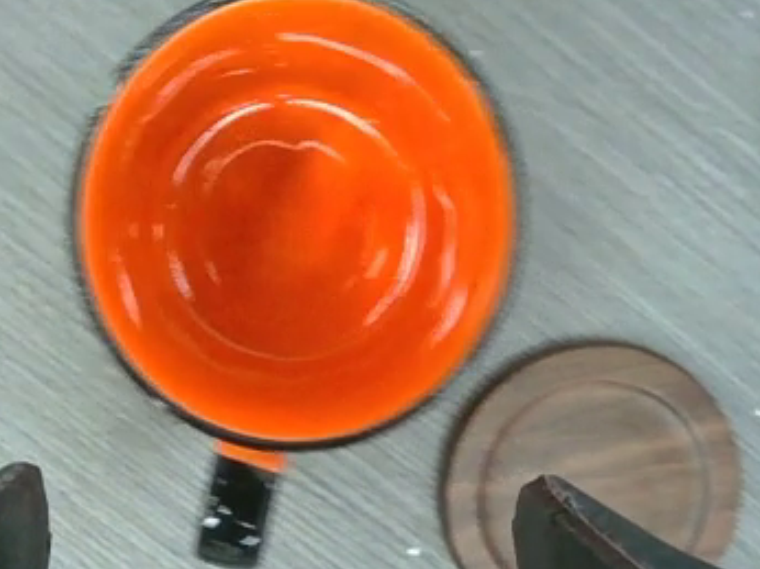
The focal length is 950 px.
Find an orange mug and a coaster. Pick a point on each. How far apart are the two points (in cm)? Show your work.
Orange mug: at (293, 225), depth ≈ 26.3 cm
Coaster: at (598, 416), depth ≈ 27.8 cm
Offset in the image plane ≈ 10.4 cm
Depth offset = 27.8 − 26.3 = 1.5 cm
Total distance = √(offset in the image plane² + depth offset²) = √(10.4² + 1.5²) = 10.5 cm
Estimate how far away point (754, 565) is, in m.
0.29
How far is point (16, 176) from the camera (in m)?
0.27
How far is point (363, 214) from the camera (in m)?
0.26
